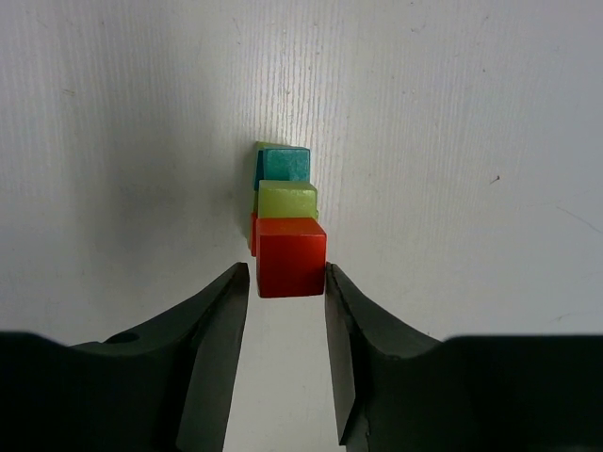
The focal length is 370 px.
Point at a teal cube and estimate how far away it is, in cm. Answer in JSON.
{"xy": [285, 164], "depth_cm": 20.2}
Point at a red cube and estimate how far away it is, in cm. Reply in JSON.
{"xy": [289, 244], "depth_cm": 13.7}
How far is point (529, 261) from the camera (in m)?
0.346
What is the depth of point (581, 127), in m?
0.317
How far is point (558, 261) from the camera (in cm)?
35.3
